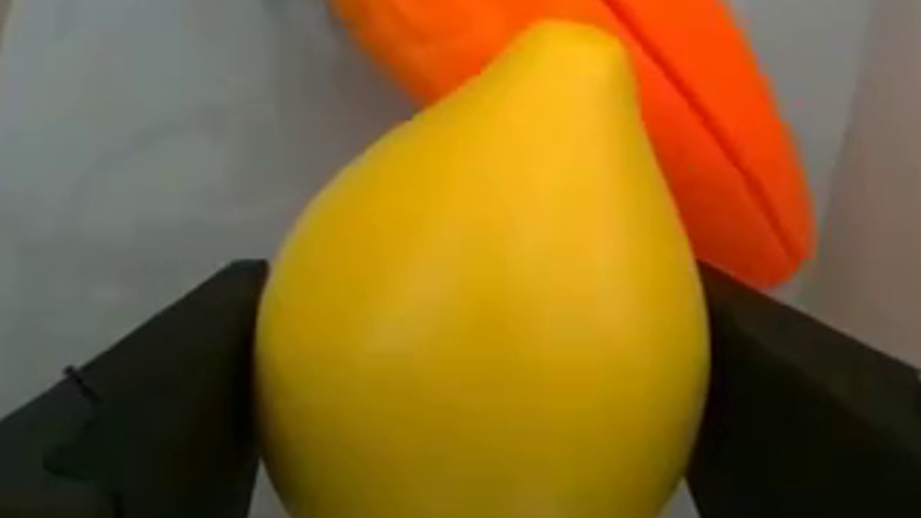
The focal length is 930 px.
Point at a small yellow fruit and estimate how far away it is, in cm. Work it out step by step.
Position in the image: (484, 352)
Edges: (260, 405), (696, 266)
Size in the image = √((696 − 260)² + (405 − 266)²) = 458 px
Physical size ≈ 3.9 cm
Depth = focal length × physical size ÷ size in the image = 930 × 3.9 ÷ 458 = 7.9 cm
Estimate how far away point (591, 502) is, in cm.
7.4
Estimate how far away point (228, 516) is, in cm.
8.4
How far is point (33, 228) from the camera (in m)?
0.130
